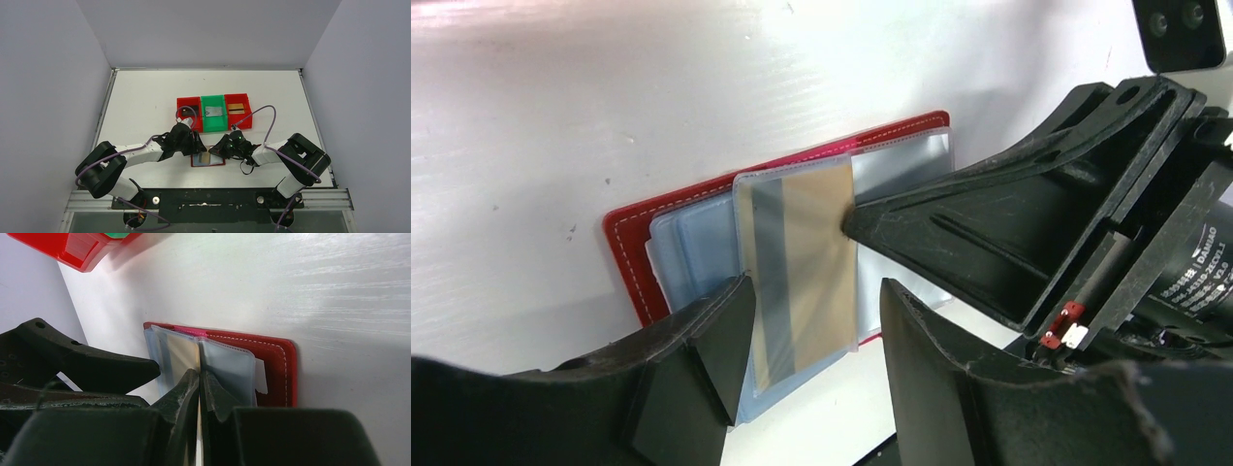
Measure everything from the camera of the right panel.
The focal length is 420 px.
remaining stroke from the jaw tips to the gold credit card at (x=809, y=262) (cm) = 2.2
